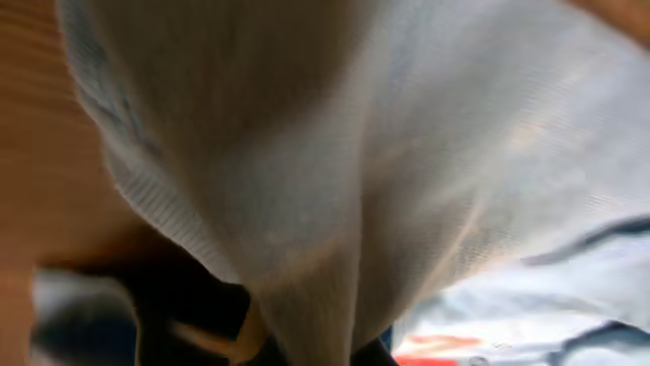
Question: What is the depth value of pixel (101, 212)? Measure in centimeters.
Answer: 11.9 cm.

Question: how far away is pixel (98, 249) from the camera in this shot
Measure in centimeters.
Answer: 13.3 cm.

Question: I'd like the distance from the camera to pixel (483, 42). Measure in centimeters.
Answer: 9.2 cm.

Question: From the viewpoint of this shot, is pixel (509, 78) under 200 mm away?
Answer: Yes.

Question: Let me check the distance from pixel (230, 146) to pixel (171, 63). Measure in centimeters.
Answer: 2.7 cm.

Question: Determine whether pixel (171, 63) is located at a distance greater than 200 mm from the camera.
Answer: No.

